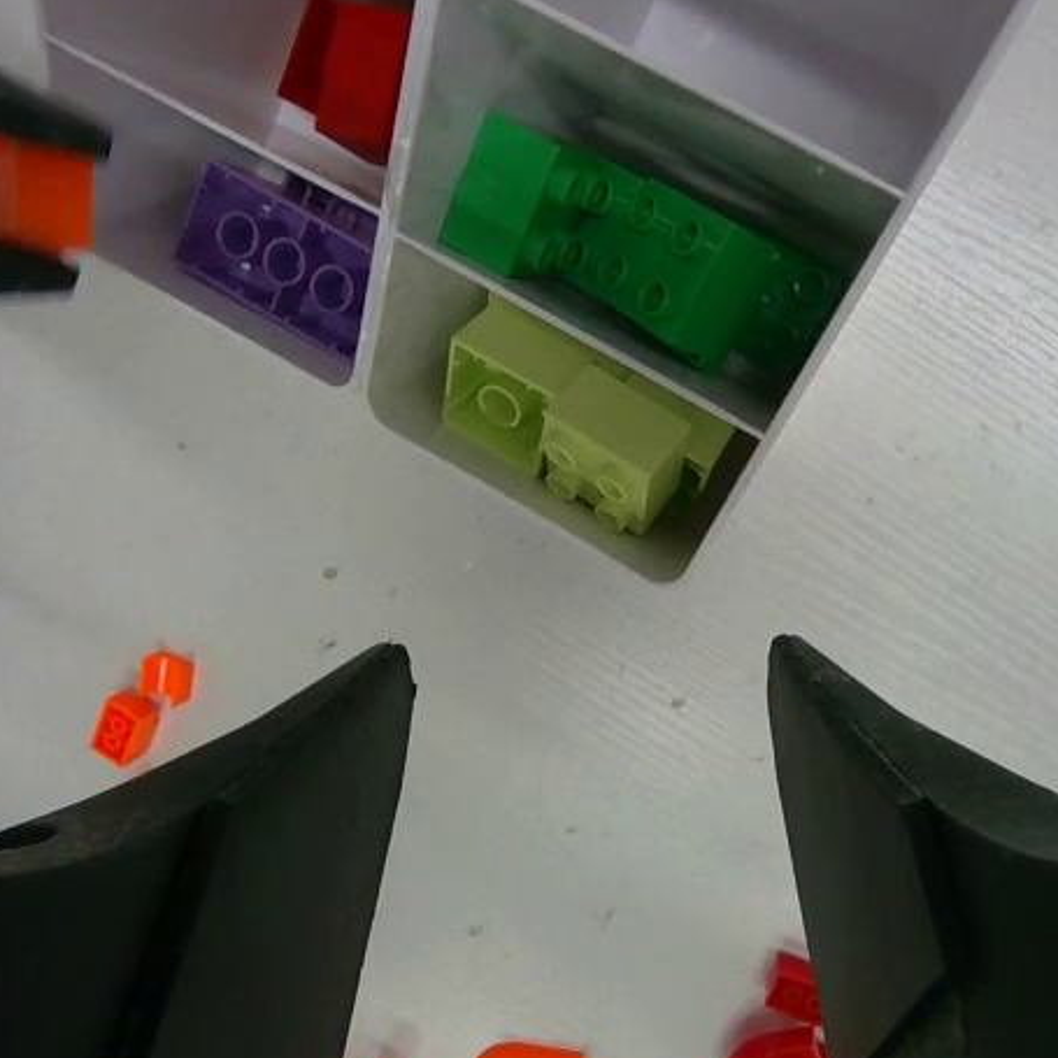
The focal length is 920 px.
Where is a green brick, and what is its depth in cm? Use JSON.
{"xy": [612, 442], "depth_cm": 22.2}
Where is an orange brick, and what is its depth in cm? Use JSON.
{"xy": [36, 191], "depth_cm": 18.6}
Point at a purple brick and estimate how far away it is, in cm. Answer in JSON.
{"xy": [287, 249], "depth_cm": 25.6}
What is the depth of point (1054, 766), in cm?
28.2
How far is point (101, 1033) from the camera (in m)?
0.064
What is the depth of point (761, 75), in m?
0.257
